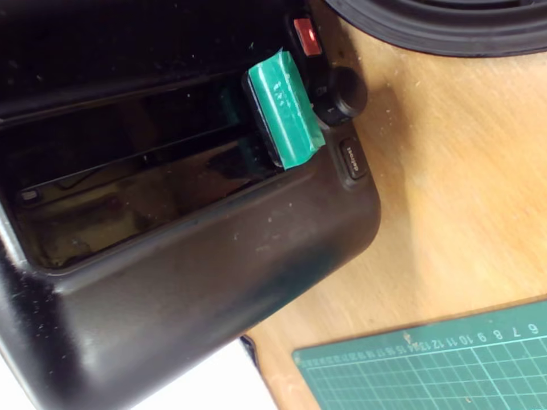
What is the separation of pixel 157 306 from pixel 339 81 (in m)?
0.169

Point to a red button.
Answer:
(307, 35)

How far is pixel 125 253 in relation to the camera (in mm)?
185

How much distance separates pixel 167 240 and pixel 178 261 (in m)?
0.011

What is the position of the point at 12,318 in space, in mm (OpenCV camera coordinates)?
(-103, 45, 167)

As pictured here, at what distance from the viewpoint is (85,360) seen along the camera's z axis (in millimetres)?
177

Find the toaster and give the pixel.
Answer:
[173, 273]

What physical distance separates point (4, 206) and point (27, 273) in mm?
28

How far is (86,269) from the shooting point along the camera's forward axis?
0.177 metres

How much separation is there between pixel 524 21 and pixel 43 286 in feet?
0.827

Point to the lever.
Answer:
(284, 111)

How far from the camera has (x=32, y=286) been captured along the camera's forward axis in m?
0.168

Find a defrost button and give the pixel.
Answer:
(352, 159)

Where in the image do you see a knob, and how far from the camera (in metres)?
(346, 96), 0.261 metres

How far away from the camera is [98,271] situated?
179mm

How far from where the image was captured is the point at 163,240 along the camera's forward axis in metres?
0.195

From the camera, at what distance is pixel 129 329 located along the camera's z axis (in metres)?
0.186

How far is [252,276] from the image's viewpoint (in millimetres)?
226

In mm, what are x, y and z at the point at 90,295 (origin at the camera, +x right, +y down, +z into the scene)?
(-77, 38, 177)
